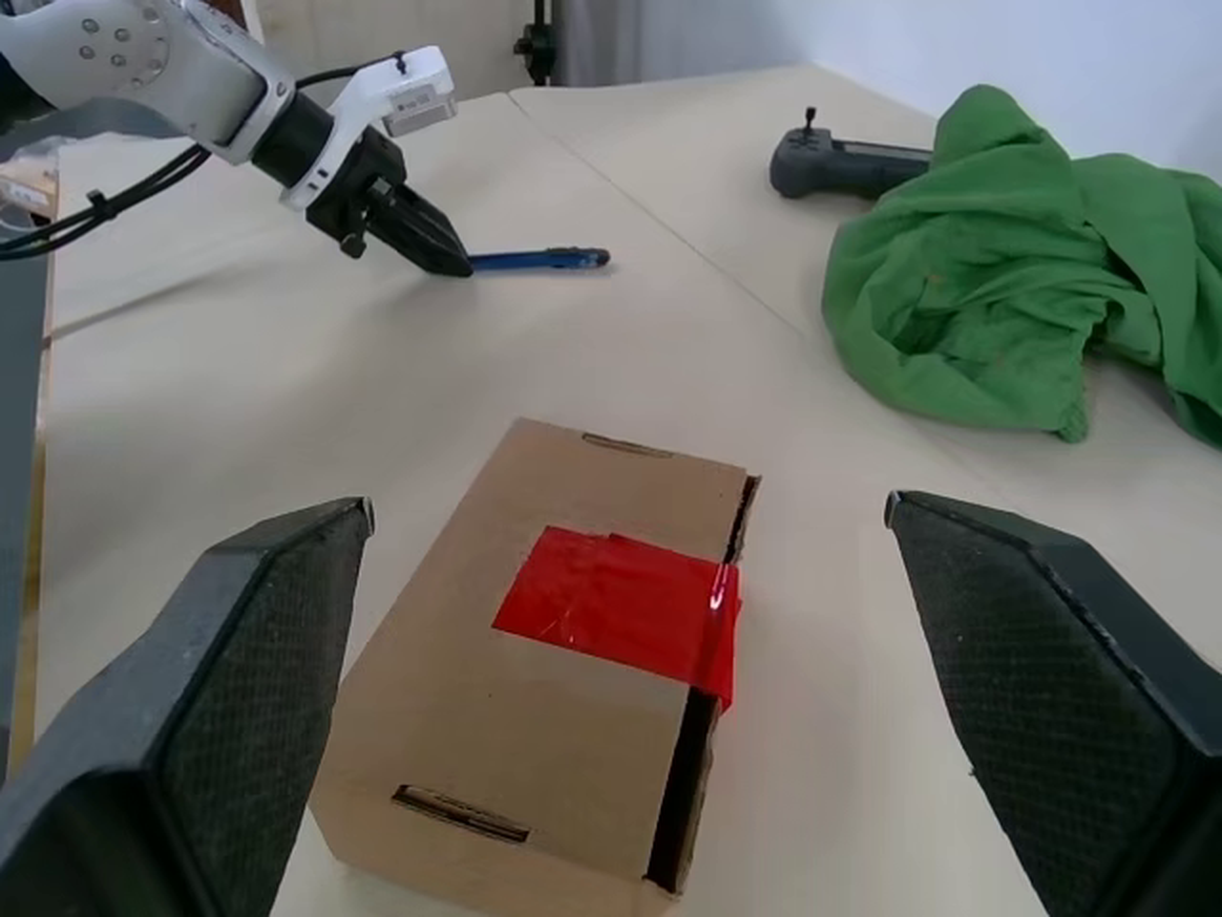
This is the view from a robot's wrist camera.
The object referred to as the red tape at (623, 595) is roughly 6.8 centimetres long.
